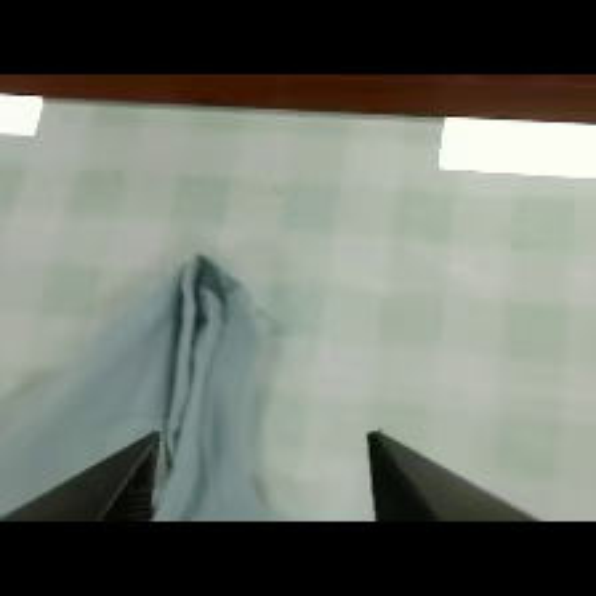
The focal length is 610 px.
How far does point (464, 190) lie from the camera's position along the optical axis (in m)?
0.419

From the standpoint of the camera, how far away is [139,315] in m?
0.418

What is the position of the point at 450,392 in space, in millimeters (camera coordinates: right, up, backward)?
(121, -38, -383)

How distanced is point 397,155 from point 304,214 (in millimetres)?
79

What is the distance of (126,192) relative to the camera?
44.8cm

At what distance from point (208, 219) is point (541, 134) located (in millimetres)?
239

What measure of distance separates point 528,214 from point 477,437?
6.11 inches

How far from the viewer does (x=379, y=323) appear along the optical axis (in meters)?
0.399

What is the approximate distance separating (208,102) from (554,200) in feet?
0.845

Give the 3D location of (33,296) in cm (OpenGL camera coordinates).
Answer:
(-15.9, 2.5, -43.1)

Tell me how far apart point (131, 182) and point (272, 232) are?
114 mm

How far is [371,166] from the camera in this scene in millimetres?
432

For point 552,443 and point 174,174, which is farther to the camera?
point 174,174

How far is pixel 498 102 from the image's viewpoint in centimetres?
44.2

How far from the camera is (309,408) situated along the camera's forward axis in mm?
389

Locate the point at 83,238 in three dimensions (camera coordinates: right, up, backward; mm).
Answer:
(-126, 68, -441)

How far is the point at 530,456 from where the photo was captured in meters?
0.368

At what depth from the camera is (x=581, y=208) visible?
1.334ft

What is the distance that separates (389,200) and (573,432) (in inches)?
7.44

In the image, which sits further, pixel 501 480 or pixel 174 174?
pixel 174 174
